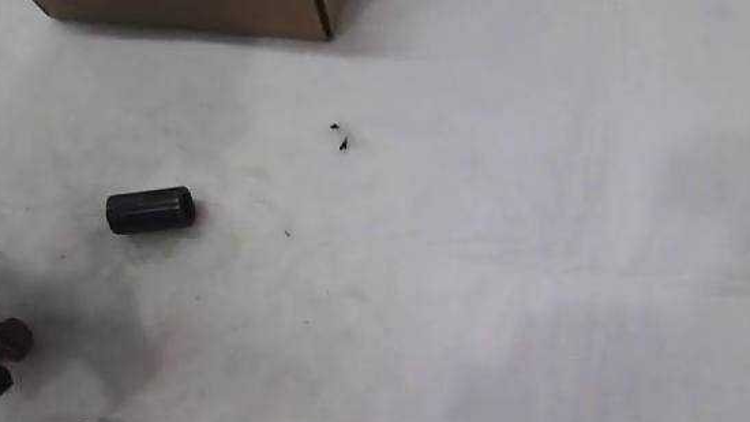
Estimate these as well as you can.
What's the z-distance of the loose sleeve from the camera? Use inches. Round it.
11in

